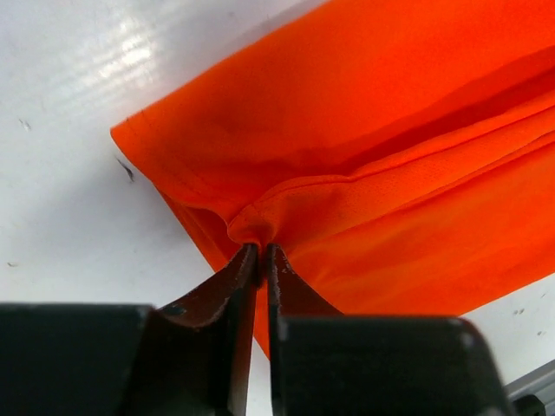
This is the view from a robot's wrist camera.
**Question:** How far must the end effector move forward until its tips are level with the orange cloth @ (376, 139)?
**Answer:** That'd be 2.1 inches.

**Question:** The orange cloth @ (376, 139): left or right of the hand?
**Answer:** right

